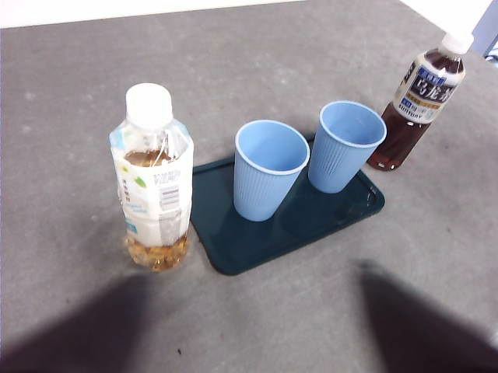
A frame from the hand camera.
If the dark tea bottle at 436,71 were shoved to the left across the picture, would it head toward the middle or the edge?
The middle.
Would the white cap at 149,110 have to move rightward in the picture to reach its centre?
Yes.
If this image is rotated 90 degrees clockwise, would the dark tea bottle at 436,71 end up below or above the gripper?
Below.
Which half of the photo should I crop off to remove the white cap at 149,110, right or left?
Left.
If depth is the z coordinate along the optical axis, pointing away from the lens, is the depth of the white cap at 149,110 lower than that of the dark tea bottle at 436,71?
Yes.
